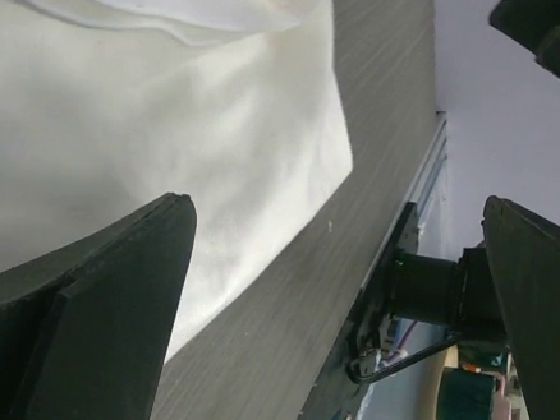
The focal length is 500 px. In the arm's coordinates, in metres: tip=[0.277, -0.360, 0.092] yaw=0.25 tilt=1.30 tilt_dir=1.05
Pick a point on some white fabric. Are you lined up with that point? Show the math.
White fabric: at (96, 100)
Going straight down, the gripper lands at: (162, 189)
Gap right in the picture ~ -0.016 m
Gap up in the picture ~ 0.031 m
Picture right, in the arm's axes = (cos(yaw), sin(yaw)) = (cos(0.25), sin(0.25)) = (0.969, 0.247)
Picture up, in the arm's axes = (-sin(yaw), cos(yaw)) = (-0.247, 0.969)
Move = gap right * picture right + gap up * picture up = -0.016 * (0.969, 0.247) + 0.031 * (-0.247, 0.969) = (-0.023, 0.026) m
Target = tip + move = (0.277, -0.360) + (-0.023, 0.026) = (0.254, -0.334) m
Length of the move = sqrt((-0.023)**2 + 0.026**2) = 0.035 m
Lined up (within 0.02 m)? 0.035 >= 0.02, so no
